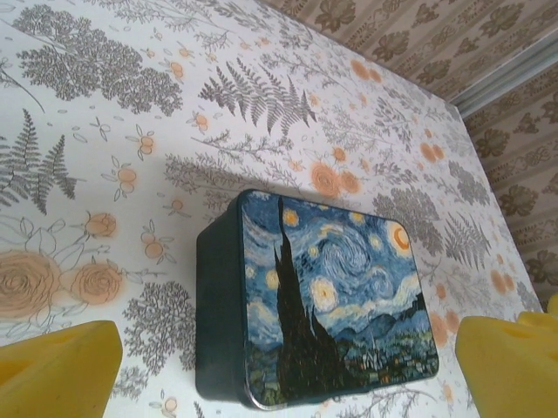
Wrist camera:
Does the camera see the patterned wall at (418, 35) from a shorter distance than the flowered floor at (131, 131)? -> No.
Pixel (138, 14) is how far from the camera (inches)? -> 12.8 in.
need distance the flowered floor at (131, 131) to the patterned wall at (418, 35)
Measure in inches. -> 21.9 in.
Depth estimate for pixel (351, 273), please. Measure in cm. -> 24.5 cm.
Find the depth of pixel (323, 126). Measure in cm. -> 43.1 cm.
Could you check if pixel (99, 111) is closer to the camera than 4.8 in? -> No.
